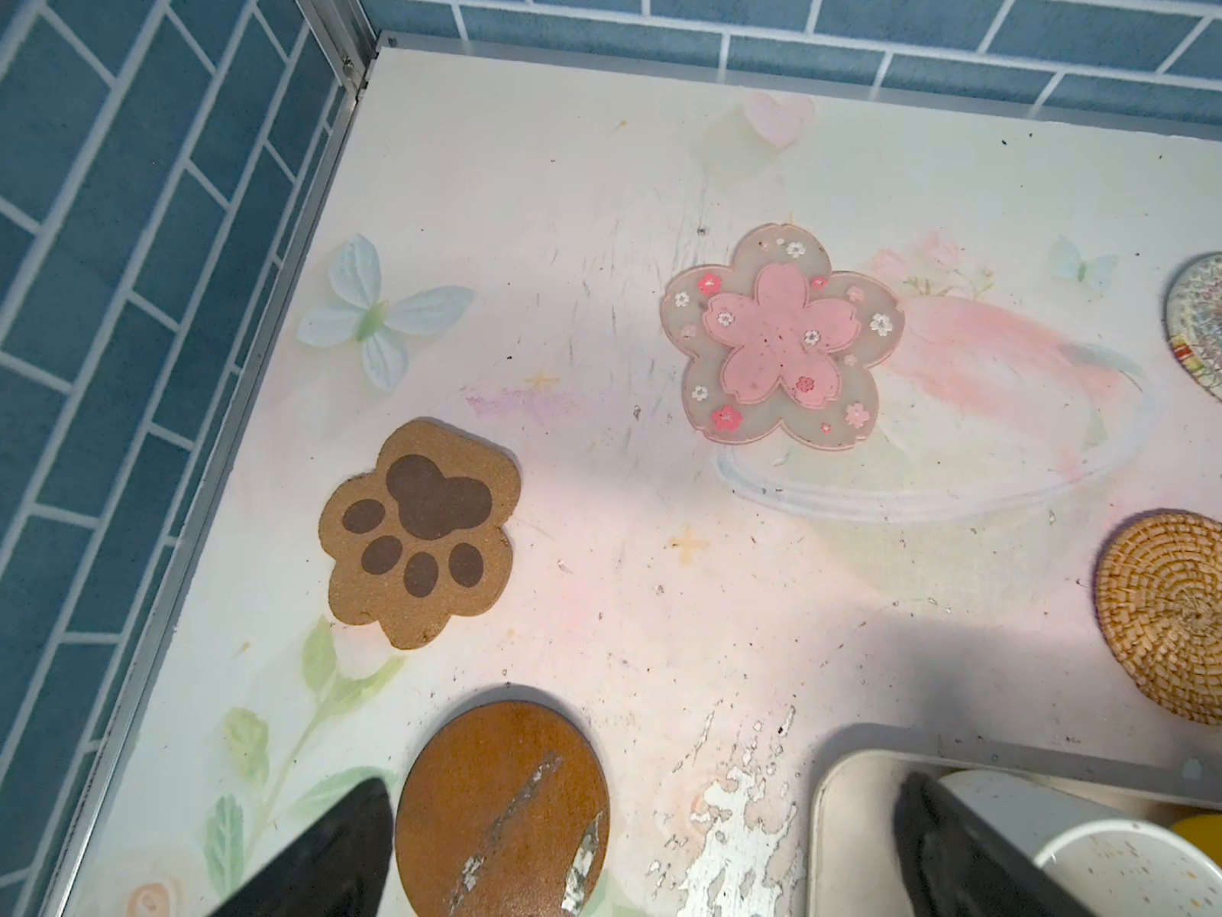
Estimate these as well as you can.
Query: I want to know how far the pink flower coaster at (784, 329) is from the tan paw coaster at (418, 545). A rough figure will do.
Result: 26 centimeters
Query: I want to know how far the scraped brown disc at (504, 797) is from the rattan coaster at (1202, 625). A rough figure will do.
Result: 39 centimeters
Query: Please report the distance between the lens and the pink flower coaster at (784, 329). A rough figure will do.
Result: 34 centimeters
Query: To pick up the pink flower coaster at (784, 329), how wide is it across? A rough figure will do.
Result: 15 centimeters
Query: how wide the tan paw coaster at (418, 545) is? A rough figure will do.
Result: 12 centimeters
